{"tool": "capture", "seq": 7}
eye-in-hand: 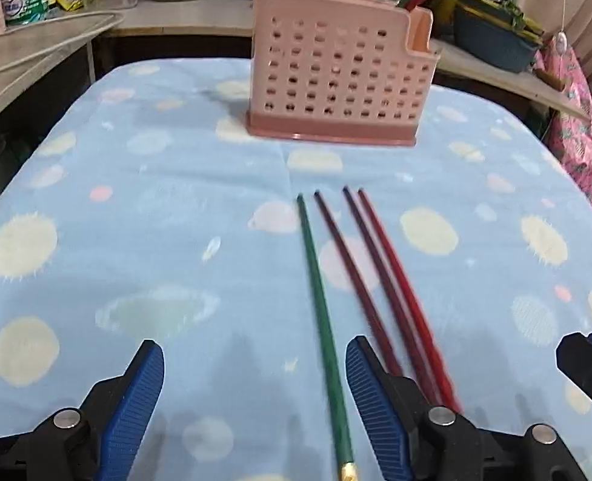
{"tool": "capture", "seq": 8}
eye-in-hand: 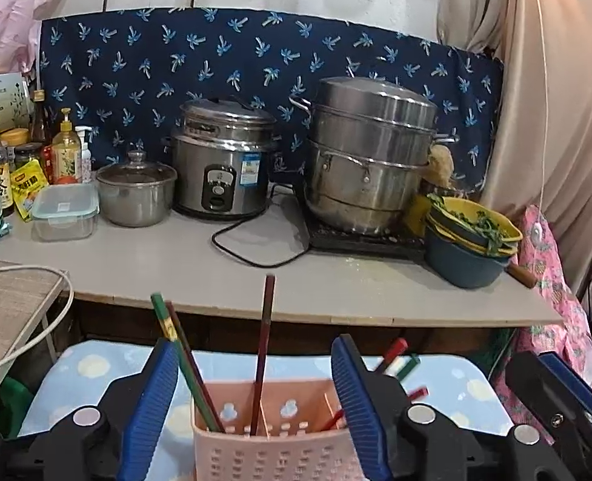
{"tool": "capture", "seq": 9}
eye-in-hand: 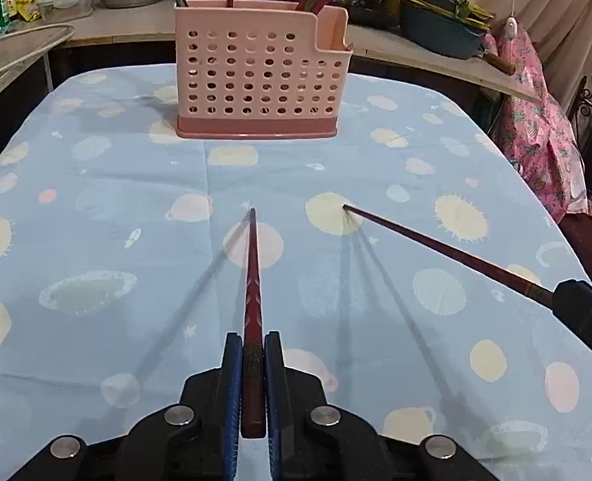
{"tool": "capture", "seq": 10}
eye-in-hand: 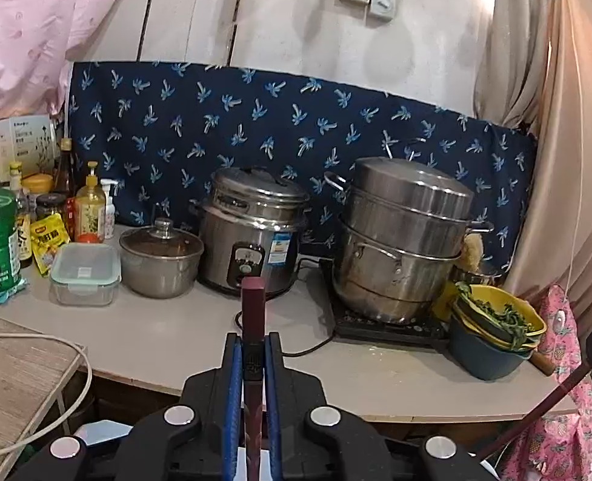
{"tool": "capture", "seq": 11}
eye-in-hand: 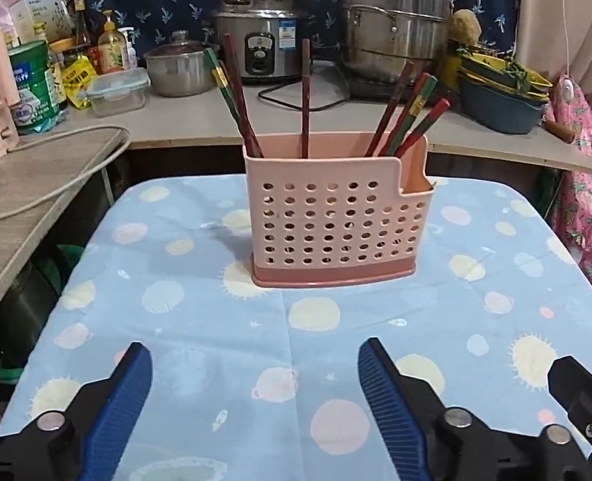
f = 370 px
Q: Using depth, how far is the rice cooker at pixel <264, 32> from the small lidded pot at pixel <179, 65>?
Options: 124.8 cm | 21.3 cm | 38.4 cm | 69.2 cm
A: 21.3 cm
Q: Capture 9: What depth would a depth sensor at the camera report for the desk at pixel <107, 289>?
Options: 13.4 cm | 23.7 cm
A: 23.7 cm
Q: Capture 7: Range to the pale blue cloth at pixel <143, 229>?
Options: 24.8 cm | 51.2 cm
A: 24.8 cm
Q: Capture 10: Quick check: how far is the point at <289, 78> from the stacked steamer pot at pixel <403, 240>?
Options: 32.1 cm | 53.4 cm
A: 53.4 cm
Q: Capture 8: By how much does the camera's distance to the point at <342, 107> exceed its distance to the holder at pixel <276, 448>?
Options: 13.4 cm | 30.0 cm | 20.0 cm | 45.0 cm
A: 45.0 cm
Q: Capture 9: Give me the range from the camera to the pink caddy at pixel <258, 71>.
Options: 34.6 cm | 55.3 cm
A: 34.6 cm
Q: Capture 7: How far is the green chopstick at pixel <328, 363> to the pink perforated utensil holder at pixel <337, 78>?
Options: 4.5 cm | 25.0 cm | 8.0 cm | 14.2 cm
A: 25.0 cm
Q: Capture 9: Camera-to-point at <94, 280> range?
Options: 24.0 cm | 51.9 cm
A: 24.0 cm
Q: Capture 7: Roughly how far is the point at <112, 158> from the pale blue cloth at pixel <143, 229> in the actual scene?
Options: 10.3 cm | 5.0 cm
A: 10.3 cm
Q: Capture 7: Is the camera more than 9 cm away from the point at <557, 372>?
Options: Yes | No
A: Yes
